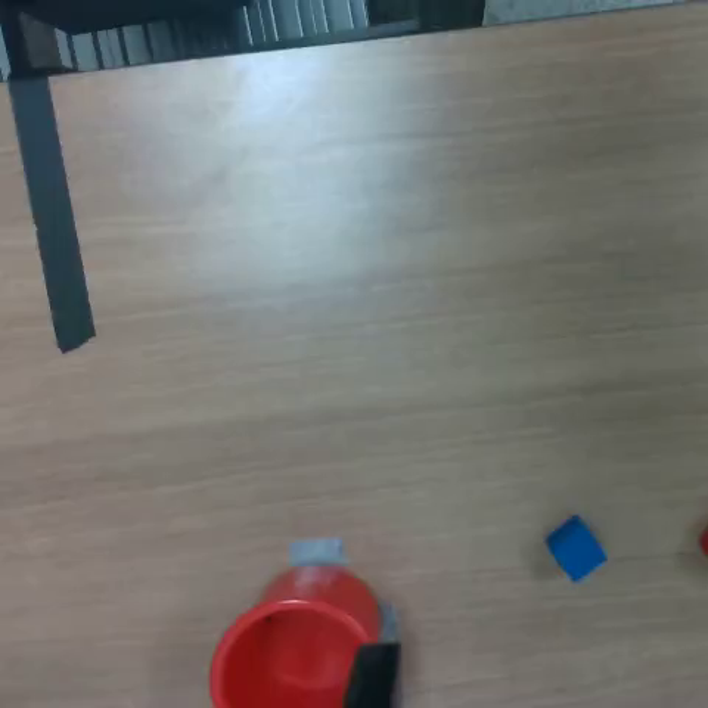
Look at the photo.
(1) With y pointing up, when moving the mouse from the red plastic cup to the small dark blue cube at (575, 546), is the vertical offset negative or positive?
Solution: positive
(2) Suppose the red plastic cup leans over sideways onto the small dark blue cube at (575, 546). Which side of the red plastic cup should be propped, right or left, camera's view?
Solution: right
(3) Which arrow key, right or left, moves a cursor on this image from the small dark blue cube at (575, 546) toward the red plastic cup?
Solution: left
